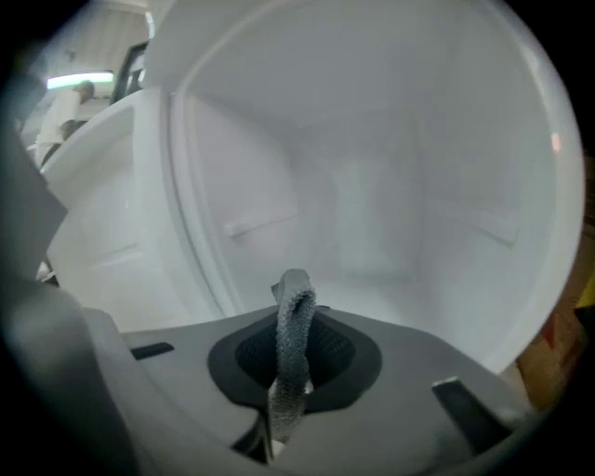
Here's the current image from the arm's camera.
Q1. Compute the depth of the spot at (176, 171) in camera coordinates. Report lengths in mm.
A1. Approx. 92mm

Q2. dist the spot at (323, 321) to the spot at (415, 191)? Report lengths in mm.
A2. Approx. 182mm

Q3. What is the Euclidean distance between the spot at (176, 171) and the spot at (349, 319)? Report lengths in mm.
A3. Approx. 174mm

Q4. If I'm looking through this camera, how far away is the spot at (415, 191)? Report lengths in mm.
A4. Approx. 143mm

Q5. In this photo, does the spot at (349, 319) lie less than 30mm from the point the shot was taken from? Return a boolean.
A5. False

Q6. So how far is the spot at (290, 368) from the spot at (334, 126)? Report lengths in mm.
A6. Approx. 258mm

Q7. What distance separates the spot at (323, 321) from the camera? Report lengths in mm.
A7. Approx. 76mm

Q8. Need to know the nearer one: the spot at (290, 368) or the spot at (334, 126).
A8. The spot at (290, 368)

